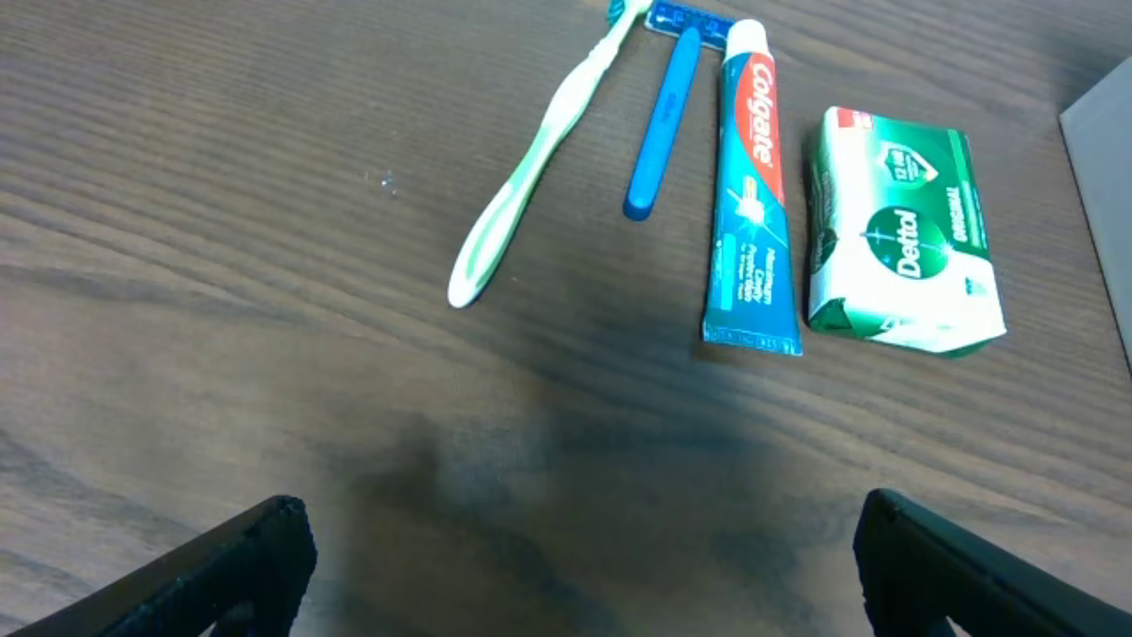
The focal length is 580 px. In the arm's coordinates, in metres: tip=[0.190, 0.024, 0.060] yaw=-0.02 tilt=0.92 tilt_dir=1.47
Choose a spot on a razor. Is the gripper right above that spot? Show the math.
Razor: at (665, 107)
Going straight down, the gripper lands at: (536, 556)
Offset right in the picture ≈ 0.045 m
Offset up in the picture ≈ 0.166 m
Picture right, in the arm's axes = (cos(yaw), sin(yaw)) = (cos(-0.02), sin(-0.02)) = (1.000, -0.020)
Picture up, in the arm's axes = (-sin(yaw), cos(yaw)) = (0.020, 1.000)
Move = offset right × picture right + offset up × picture up = 0.045 × (1.000, -0.020) + 0.166 × (0.020, 1.000) = (0.048, 0.165) m
Target = tip + move = (0.190, 0.024) + (0.048, 0.165) = (0.238, 0.189) m
Length of the move = √(0.048² + 0.165²) = 0.172 m
Lined up (within 0.02 m)? 0.172 ≥ 0.02, so no
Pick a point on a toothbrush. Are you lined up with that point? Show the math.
Toothbrush: at (529, 160)
Going straight down, the gripper lands at: (536, 556)
Offset right in the picture ≈ -0.008 m
Offset up in the picture ≈ 0.133 m
Picture right, in the arm's axes = (cos(yaw), sin(yaw)) = (cos(-0.02), sin(-0.02)) = (1.000, -0.020)
Picture up, in the arm's axes = (-sin(yaw), cos(yaw)) = (0.020, 1.000)
Move = offset right × picture right + offset up × picture up = -0.008 × (1.000, -0.020) + 0.133 × (0.020, 1.000) = (-0.005, 0.133) m
Target = tip + move = (0.190, 0.024) + (-0.005, 0.133) = (0.185, 0.157) m
Length of the move = √((-0.005)² + 0.133²) = 0.133 m
Lined up (within 0.02 m)? 0.133 ≥ 0.02, so no
